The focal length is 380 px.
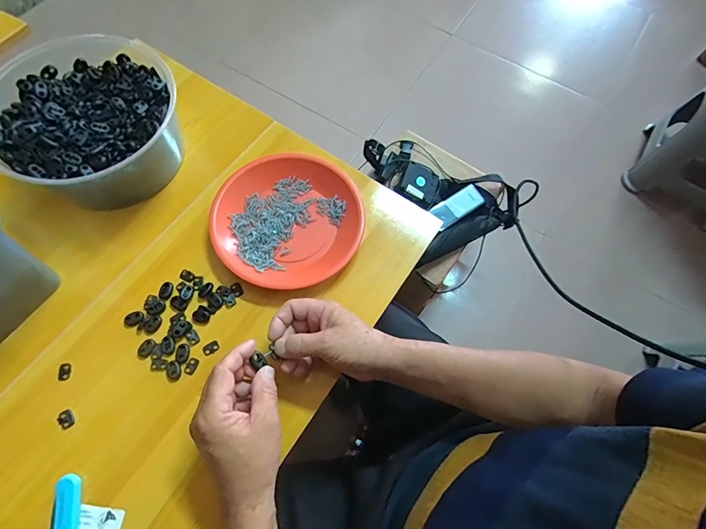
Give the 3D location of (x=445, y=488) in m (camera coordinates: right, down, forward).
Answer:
(0.089, 0.214, 0.365)

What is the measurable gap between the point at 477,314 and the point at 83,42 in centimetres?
101.1

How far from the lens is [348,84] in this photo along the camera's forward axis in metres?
1.31

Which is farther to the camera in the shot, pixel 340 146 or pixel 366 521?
pixel 340 146

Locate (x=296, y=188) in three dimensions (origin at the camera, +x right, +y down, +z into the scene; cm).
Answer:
(-7.9, -10.7, 53.9)

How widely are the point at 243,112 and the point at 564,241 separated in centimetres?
115.0

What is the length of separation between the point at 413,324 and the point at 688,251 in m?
1.27

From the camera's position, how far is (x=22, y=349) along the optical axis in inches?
17.84

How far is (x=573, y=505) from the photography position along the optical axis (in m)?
0.27

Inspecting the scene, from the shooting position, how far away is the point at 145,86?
502 millimetres

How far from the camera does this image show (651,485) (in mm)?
233

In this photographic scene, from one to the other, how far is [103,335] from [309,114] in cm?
105.6

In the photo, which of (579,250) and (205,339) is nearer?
(205,339)

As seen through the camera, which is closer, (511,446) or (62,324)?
(511,446)

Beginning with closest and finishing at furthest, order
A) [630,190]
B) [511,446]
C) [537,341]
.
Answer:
[511,446], [537,341], [630,190]

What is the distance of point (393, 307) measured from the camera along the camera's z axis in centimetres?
57.8

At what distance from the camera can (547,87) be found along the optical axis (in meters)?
1.35

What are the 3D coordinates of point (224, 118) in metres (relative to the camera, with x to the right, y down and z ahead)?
(-0.200, -0.227, 0.594)

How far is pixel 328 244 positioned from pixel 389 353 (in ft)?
0.59

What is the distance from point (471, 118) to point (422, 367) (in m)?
1.23

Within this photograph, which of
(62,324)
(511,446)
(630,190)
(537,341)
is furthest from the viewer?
(630,190)

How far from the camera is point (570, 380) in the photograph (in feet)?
1.25

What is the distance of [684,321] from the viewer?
127.7 cm
